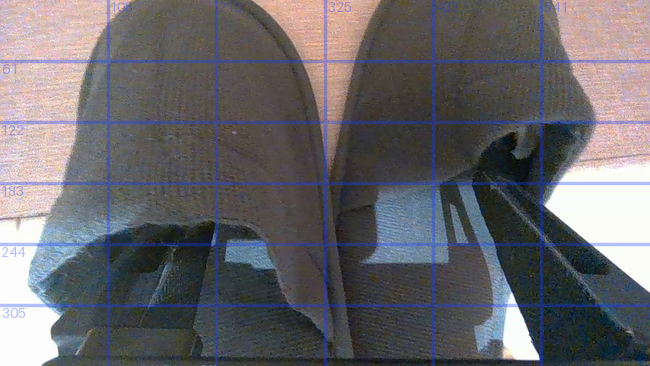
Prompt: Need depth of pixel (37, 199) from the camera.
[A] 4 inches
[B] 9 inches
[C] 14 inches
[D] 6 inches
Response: D

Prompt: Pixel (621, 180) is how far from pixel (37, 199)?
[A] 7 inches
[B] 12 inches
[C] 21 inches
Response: B

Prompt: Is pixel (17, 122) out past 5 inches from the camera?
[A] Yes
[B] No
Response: A

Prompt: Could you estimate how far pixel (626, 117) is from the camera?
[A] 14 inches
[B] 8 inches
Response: B

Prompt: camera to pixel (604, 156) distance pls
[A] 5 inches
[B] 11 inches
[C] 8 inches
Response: C

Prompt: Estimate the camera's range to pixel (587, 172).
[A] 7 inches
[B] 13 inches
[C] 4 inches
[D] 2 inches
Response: A

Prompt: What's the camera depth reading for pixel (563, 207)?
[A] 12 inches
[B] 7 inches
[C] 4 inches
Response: B

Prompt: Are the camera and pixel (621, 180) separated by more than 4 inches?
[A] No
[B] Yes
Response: B

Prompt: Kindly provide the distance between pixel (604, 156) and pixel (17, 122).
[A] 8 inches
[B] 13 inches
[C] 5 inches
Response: B

